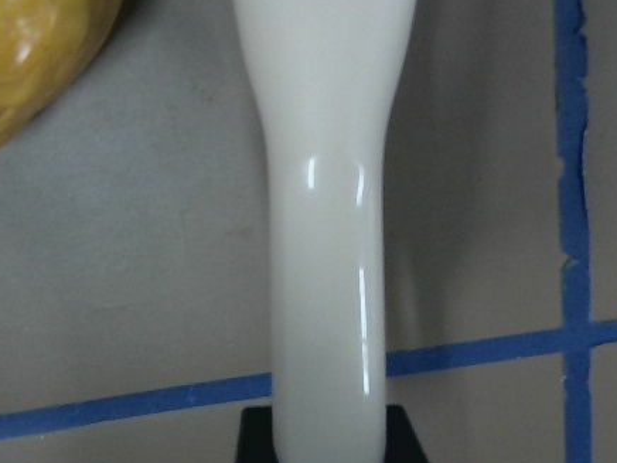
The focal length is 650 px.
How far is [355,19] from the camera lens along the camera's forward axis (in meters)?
0.130

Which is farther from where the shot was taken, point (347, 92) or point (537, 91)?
point (537, 91)

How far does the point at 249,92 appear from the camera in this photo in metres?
0.196

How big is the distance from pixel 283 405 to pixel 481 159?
11.0 cm

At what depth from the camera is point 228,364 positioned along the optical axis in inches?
9.02

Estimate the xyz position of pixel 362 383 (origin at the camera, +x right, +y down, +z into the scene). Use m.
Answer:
(0.011, 0.031, 0.135)

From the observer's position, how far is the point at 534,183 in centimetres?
21.2

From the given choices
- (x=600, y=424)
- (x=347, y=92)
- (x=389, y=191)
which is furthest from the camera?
(x=600, y=424)

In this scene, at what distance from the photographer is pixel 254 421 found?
0.148m

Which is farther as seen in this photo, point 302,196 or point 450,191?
point 450,191

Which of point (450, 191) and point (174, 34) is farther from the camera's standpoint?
point (450, 191)

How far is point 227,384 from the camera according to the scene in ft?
0.758

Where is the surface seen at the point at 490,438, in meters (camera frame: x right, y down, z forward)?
(0.067, 0.076, 0.246)

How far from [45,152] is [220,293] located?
0.072 metres

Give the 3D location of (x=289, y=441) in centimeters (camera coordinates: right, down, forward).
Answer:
(-0.4, 4.3, 13.7)

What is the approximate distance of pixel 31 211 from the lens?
0.672ft

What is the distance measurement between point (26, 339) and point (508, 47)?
183 millimetres

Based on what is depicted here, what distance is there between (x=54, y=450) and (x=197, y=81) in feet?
0.476

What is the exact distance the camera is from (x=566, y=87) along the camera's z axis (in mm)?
202

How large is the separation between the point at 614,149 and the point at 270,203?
0.129 m

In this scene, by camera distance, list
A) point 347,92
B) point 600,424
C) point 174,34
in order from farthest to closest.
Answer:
point 600,424
point 174,34
point 347,92

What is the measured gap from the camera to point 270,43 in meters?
0.133

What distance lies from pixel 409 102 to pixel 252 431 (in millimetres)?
109
